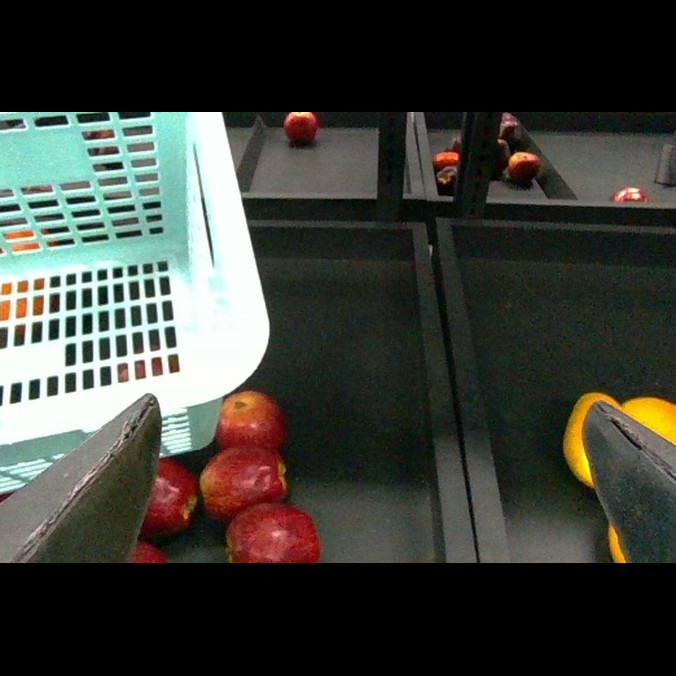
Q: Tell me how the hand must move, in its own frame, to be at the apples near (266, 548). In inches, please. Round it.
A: 2 to the left; 13 down; 8 forward
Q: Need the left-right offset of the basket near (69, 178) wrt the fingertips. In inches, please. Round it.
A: 8 to the left
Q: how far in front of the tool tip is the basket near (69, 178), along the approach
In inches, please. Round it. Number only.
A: 13
